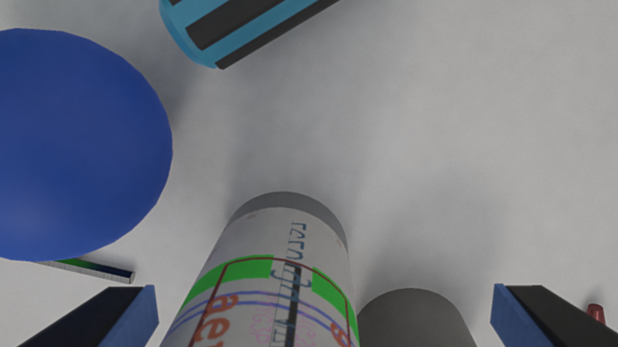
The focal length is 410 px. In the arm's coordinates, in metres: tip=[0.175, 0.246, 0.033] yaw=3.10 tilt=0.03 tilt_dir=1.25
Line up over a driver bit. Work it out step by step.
Driver bit: at (92, 269)
Spot straight below the gripper: (323, 195)
Gap right in the picture ≈ -0.084 m
Gap up in the picture ≈ -0.028 m
Picture right, in the arm's axes = (cos(yaw), sin(yaw)) = (cos(3.10), sin(3.10)) = (-0.999, 0.042)
Picture up, in the arm's axes = (-sin(yaw), cos(yaw)) = (-0.042, -0.999)
Move = gap right × picture right + gap up × picture up = -0.084 × (-0.999, 0.042) + (-0.028) × (-0.042, -0.999) = (0.085, 0.024) m
New position = tip + move = (0.175, 0.246) + (0.085, 0.024) = (0.260, 0.270) m
Length of the move = √(0.085² + 0.024²) = 0.088 m
Lined up before moving (within 0.02 m)? 0.088 ≥ 0.02, so no
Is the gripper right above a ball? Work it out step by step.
Ball: at (67, 145)
Spot straight below the gripper: (323, 195)
Gap right in the picture ≈ -0.053 m
Gap up in the picture ≈ 0.030 m
Picture right, in the arm's axes = (cos(yaw), sin(yaw)) = (cos(3.10), sin(3.10)) = (-0.999, 0.042)
Picture up, in the arm's axes = (-sin(yaw), cos(yaw)) = (-0.042, -0.999)
Move = gap right × picture right + gap up × picture up = -0.053 × (-0.999, 0.042) + 0.030 × (-0.042, -0.999) = (0.052, -0.032) m
New position = tip + move = (0.175, 0.246) + (0.052, -0.032) = (0.227, 0.214) m
Length of the move = √(0.052² + (-0.032)²) = 0.061 m
Lined up (within 0.02 m)? 0.061 ≥ 0.02, so no
